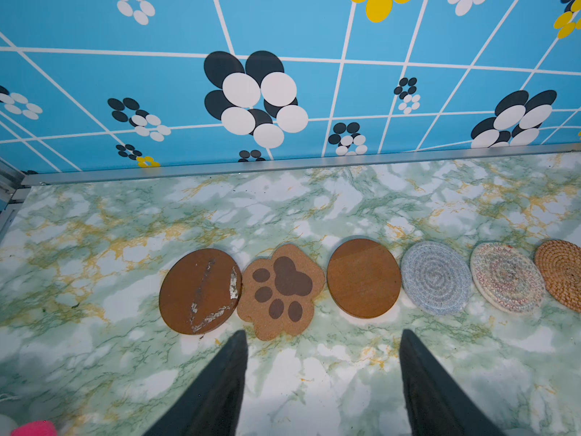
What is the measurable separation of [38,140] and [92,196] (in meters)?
0.117

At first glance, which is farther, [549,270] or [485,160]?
[485,160]

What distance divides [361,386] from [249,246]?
0.240 metres

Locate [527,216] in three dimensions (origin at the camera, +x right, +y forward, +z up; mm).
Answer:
(423, 388, 3)

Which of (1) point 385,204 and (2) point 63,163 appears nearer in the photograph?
(1) point 385,204

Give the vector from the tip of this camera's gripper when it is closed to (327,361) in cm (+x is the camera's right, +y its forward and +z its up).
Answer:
(4.0, 22.9, -13.0)

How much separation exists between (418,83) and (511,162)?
0.267 meters

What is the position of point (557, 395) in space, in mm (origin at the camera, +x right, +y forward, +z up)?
(337, 281, -212)

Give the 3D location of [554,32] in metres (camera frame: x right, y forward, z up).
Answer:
(0.390, 0.302, 0.257)

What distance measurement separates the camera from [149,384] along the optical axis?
33.9 cm

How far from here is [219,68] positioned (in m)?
0.354

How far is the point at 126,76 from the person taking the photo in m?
0.364

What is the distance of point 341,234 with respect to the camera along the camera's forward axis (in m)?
0.401

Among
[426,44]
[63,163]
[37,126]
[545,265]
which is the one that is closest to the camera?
[426,44]

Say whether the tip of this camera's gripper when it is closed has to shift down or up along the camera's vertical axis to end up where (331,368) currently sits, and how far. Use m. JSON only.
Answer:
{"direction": "down", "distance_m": 0.136}

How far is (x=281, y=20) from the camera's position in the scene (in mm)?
301

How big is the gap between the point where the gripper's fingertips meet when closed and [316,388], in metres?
0.268

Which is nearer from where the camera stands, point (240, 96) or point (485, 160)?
point (240, 96)

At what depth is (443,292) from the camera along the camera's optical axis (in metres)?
0.340

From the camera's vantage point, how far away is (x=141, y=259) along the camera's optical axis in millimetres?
413

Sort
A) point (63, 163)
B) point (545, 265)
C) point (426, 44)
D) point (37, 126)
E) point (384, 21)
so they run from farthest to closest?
point (63, 163) → point (37, 126) → point (545, 265) → point (426, 44) → point (384, 21)

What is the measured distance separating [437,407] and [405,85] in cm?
43.0

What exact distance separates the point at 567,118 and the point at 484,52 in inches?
11.80

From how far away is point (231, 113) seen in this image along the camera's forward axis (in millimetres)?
418

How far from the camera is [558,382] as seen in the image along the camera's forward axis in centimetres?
28.7

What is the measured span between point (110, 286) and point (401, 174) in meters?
0.508

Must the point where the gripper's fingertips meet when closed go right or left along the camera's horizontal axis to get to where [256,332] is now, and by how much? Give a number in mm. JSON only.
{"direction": "left", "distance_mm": 54}
